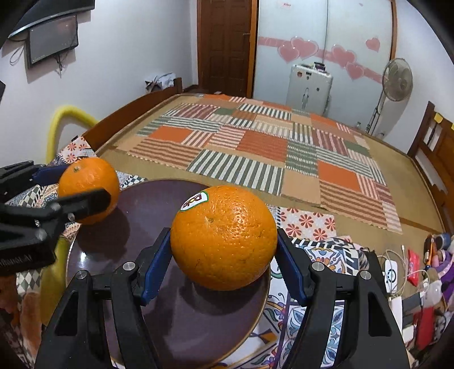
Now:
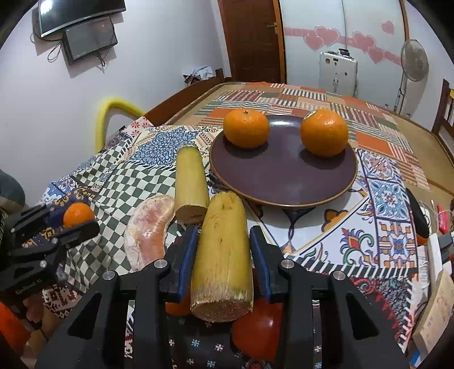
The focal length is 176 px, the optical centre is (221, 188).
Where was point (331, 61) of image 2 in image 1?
[303, 75]
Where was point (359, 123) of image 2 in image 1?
[324, 149]
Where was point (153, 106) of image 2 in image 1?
[109, 114]
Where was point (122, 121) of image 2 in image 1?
[75, 130]
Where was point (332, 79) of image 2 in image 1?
[301, 93]
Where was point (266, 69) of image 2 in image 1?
[234, 78]
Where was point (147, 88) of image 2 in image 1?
[105, 94]
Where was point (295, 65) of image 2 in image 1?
[264, 76]
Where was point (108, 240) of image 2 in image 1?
out of view
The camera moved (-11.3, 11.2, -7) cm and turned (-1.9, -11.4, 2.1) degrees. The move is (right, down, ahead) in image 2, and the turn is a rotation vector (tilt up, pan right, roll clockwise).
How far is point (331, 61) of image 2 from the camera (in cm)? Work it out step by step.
In image 1: (303, 75)
Lens distortion: too large to triangulate
Depth: about 100.0 cm
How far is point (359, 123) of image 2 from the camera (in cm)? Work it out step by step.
In image 1: (324, 149)
Lens distortion: too large to triangulate
Depth: about 60.8 cm
